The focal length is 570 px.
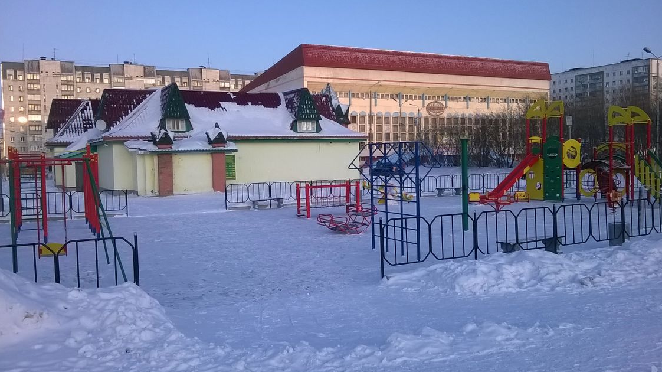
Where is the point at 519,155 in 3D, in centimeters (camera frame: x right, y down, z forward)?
(1656, -272, 5006)

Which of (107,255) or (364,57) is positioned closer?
(107,255)

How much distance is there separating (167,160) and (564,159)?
66.3 feet

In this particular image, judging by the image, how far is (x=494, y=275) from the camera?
30.5 ft

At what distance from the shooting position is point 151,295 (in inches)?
379

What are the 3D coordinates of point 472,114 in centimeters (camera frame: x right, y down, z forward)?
(1975, -990, 7939)

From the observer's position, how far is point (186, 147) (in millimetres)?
31693

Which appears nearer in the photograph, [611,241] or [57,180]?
[611,241]

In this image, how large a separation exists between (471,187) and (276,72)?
152 ft

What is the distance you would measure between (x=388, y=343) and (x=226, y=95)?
3556cm

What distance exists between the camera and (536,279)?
30.7 feet

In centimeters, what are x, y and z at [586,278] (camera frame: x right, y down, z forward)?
(409, 147, 910)

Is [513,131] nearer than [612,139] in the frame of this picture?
No

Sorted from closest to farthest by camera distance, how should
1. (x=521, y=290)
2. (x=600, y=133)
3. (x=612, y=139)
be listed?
(x=521, y=290) → (x=612, y=139) → (x=600, y=133)

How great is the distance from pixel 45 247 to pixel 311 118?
91.3 ft

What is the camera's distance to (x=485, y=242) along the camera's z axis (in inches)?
540

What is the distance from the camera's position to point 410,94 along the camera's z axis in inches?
3005

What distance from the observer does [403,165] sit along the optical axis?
1281 cm

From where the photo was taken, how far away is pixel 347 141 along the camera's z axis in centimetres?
3897

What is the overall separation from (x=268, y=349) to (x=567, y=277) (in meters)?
5.39

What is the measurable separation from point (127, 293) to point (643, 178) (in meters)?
20.5

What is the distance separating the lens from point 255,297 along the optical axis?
9.36m

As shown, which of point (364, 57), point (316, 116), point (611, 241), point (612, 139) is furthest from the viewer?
point (364, 57)
